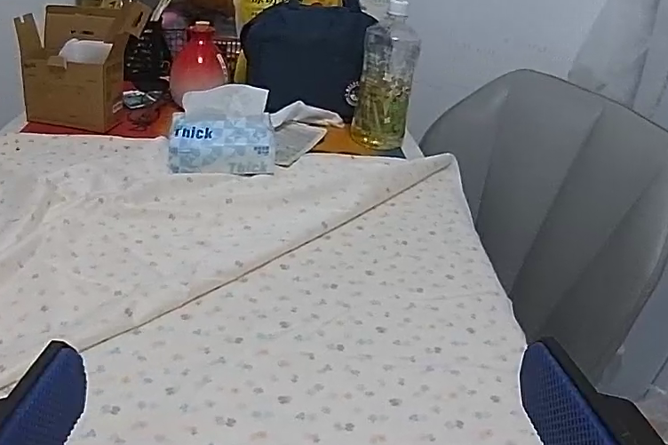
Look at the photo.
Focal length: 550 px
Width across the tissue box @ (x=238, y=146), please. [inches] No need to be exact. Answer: 3 inches, roughly.
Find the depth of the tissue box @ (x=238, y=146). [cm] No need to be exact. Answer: Close to 69 centimetres.
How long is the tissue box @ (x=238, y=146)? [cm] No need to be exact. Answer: I'd say 13 centimetres.
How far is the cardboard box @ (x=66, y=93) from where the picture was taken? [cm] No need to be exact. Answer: 78 centimetres or so.
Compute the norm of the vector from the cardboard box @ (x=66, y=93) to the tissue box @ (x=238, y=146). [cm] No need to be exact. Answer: They're about 31 centimetres apart.
